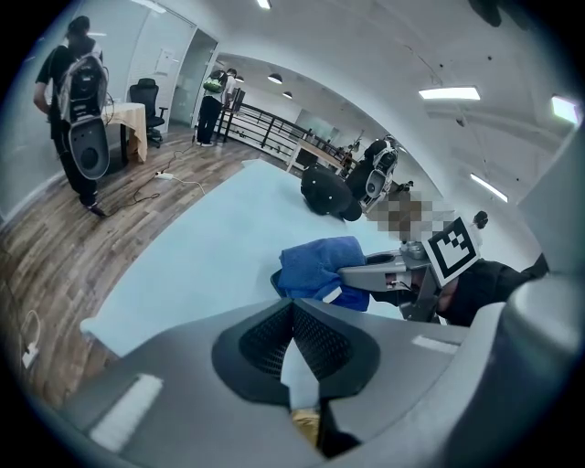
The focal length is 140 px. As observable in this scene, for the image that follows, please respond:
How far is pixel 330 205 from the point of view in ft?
1.410

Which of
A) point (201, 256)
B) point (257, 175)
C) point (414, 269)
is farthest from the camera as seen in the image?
point (257, 175)

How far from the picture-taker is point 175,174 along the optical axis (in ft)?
4.472

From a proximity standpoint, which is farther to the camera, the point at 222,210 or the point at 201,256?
the point at 222,210

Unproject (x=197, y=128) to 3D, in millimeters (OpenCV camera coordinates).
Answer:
(-1741, -1917, 1921)

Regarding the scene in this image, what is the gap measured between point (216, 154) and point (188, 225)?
8.728 ft

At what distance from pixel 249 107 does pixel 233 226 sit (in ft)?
13.747

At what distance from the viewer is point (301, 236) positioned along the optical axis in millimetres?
359

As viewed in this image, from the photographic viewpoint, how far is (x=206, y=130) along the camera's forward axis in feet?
6.528

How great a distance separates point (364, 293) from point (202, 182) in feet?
6.396

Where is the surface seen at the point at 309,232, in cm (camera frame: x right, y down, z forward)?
(5.2, 0.5, 39.1)

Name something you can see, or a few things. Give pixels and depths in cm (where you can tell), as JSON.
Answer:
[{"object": "cloth", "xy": [320, 265], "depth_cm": 21.3}, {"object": "backpack", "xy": [74, 101]}]

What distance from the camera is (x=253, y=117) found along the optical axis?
9.938 feet

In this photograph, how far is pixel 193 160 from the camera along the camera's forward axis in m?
1.734

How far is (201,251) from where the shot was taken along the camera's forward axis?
203mm

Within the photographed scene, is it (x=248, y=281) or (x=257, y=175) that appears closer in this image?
(x=248, y=281)

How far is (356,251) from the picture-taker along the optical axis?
20.9cm

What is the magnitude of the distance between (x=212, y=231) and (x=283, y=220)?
18.6 cm
